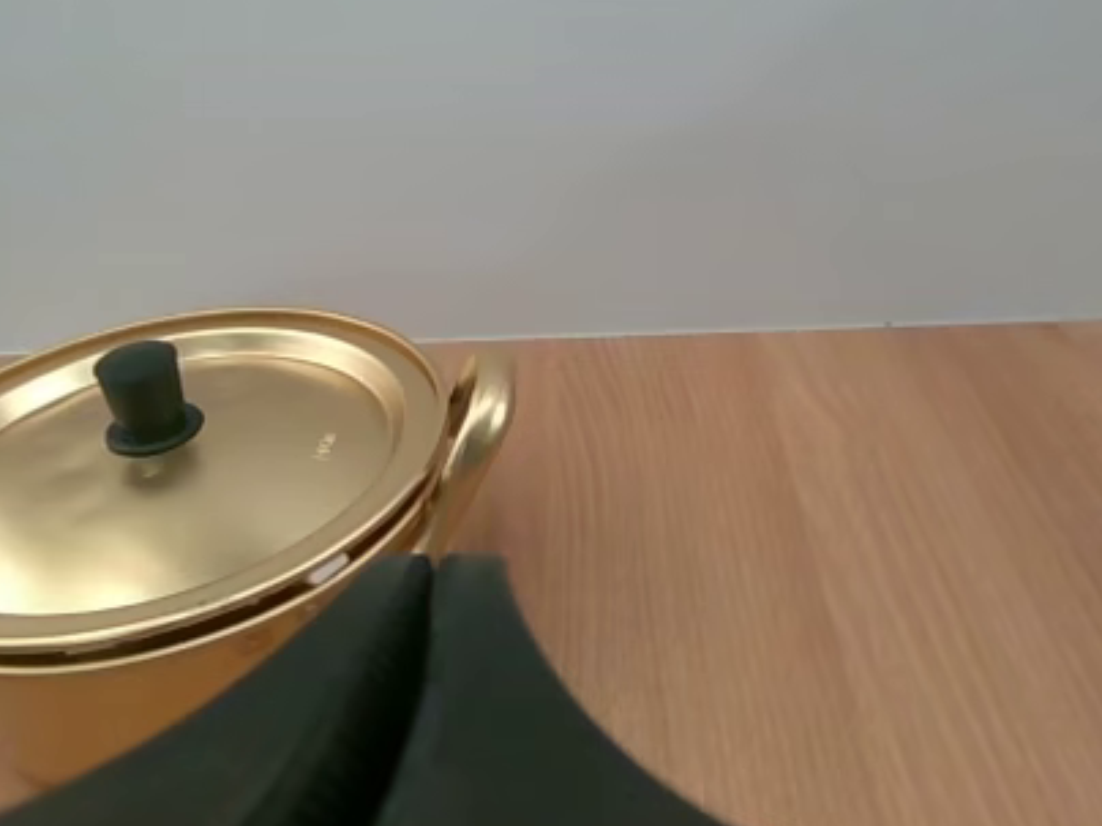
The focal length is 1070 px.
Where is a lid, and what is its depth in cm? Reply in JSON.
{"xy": [156, 475], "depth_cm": 26.8}
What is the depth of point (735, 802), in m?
0.269
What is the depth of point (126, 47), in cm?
44.7
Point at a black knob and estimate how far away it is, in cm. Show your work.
Location: (137, 374)
Edges: (139, 345), (159, 455)
Size in pixels = √((159 − 139)² + (455 − 345)²) = 112 px
Real size ≈ 2.9 cm
Distance = focal length × real size / size in pixels = 1070 × 2.9 / 112 = 27.7 cm
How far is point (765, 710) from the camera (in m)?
0.296
